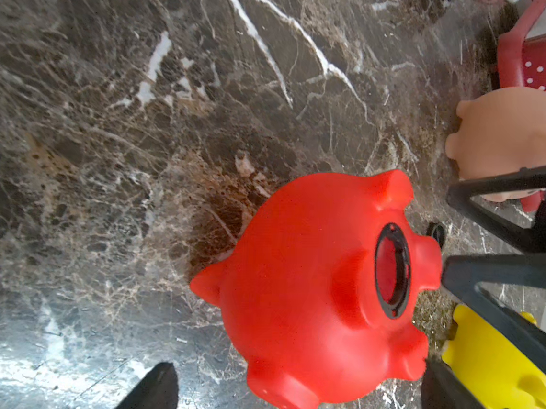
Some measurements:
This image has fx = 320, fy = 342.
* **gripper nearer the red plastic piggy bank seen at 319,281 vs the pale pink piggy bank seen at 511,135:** red plastic piggy bank
